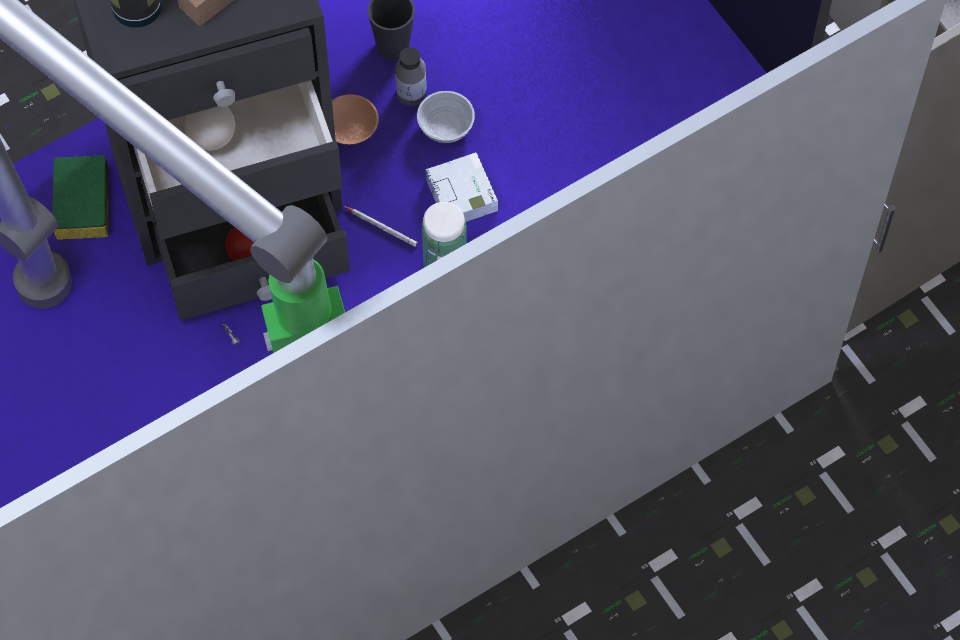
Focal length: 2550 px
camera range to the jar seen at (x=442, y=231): 3.5 m
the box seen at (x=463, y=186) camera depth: 3.6 m
